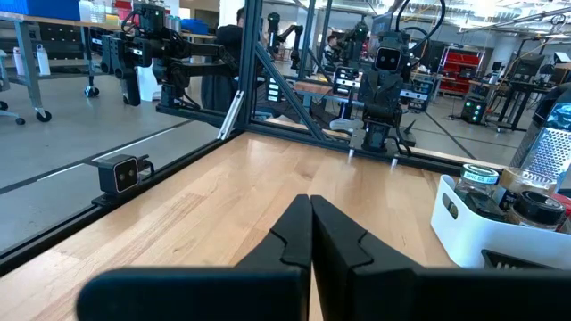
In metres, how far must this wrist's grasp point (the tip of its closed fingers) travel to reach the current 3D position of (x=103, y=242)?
0.330

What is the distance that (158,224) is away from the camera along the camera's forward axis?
1.253 feet

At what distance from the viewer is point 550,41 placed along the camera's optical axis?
460.3 cm

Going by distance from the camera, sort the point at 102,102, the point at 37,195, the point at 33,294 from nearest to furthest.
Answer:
the point at 33,294 → the point at 37,195 → the point at 102,102

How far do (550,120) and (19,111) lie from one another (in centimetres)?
434.0

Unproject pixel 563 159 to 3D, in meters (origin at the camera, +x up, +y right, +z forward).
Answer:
(-0.001, 0.455, 0.468)

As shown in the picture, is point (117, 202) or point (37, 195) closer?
point (117, 202)

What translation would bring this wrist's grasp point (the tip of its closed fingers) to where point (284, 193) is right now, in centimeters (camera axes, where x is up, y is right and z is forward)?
(-4.3, -1.0, 39.6)

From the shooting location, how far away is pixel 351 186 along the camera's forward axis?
1.861 ft

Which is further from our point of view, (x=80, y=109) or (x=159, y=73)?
(x=80, y=109)

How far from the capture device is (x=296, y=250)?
6.6 centimetres

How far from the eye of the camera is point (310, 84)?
203.7cm

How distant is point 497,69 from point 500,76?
0.132m

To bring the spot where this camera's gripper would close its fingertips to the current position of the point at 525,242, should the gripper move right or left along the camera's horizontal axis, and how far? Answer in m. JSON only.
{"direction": "right", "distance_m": 0.275}

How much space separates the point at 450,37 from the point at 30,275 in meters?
6.164

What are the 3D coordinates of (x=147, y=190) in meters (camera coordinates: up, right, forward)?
(-0.051, -0.216, 0.459)

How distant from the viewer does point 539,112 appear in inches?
20.09

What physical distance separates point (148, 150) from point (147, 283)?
2.944m

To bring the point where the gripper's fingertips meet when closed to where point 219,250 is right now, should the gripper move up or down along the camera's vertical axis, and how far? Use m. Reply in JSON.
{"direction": "down", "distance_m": 0.093}

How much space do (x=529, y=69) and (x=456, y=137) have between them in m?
2.008

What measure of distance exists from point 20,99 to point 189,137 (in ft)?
7.201

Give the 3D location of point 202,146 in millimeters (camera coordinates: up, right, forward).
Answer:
(27, -185, 662)

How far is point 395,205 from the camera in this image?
52.0 centimetres

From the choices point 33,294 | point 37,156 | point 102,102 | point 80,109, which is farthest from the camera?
point 102,102

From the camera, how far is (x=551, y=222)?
33.2cm

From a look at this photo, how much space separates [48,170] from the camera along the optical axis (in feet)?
6.963

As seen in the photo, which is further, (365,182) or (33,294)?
(365,182)
